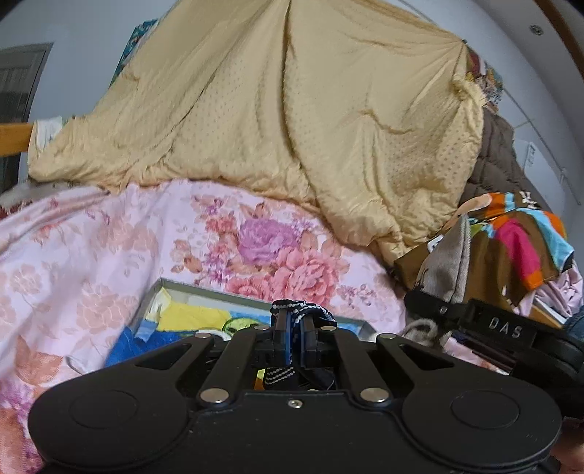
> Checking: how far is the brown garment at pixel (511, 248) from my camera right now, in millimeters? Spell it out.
four hundred seventy-one millimetres
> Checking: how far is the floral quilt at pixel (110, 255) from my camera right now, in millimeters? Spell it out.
three hundred eighteen millimetres
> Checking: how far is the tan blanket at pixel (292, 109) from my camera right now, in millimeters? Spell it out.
seven hundred twenty-three millimetres
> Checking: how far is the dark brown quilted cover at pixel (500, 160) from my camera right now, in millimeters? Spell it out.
six hundred thirty-four millimetres
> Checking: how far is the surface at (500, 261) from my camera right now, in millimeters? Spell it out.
four hundred sixty-six millimetres
